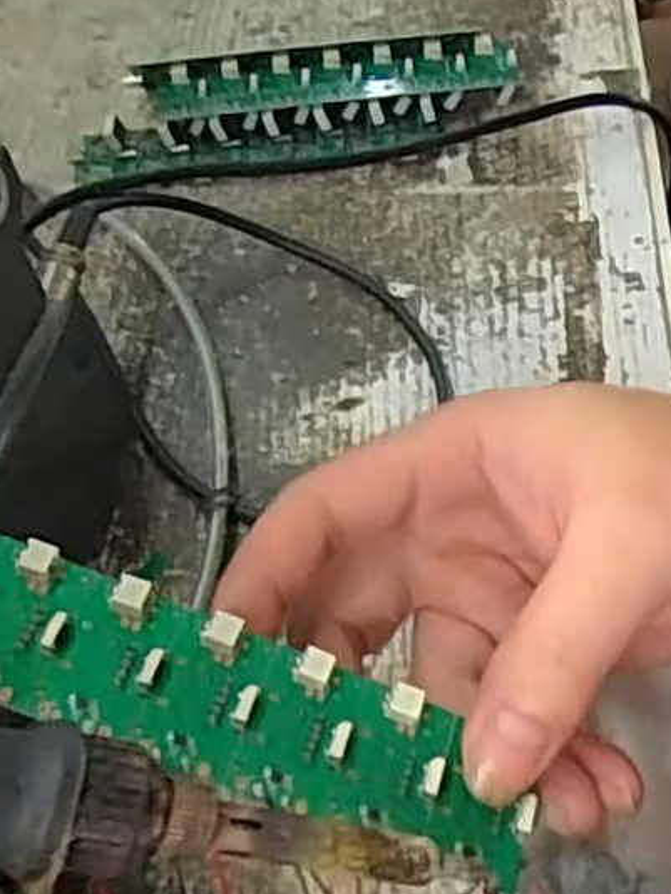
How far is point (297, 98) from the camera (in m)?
0.406
